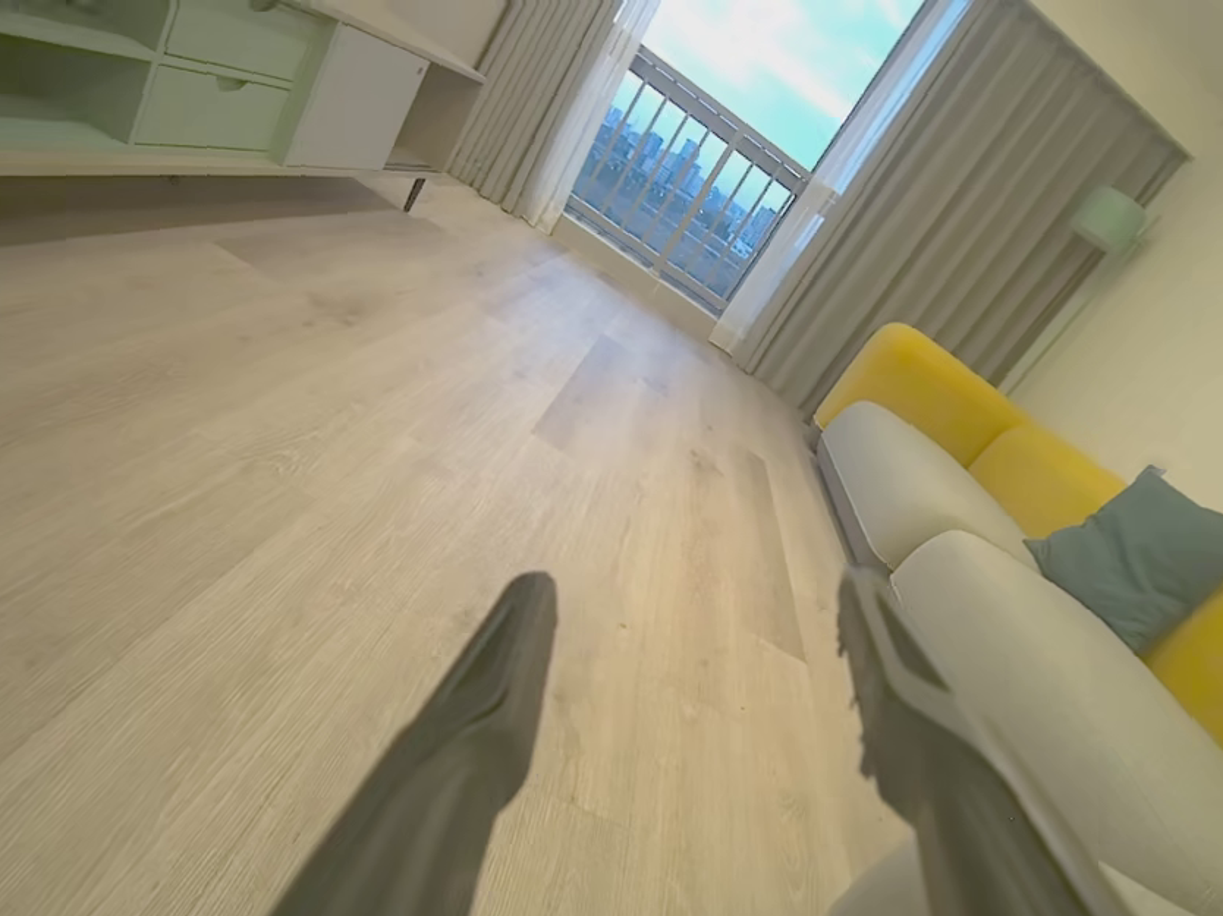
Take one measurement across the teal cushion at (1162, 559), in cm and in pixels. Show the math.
Physical span ~ 37.7 cm
Edge pixels: (1112, 499), (1201, 606)
Span in the image = sqrt((1201 - 1112)**2 + (606 - 499)**2) = 139 px
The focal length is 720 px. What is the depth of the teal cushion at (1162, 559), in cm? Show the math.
Depth = focal length * physical span / span in the image = 720 * 37.7 / 139 = 195.3 cm
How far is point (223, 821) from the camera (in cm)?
59.7
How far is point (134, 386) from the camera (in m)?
0.95
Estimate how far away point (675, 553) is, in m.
1.53
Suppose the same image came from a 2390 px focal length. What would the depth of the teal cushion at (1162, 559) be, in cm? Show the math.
Depth = focal length * physical span / span in the image = 2390 * 37.7 / 139 = 648.2 cm
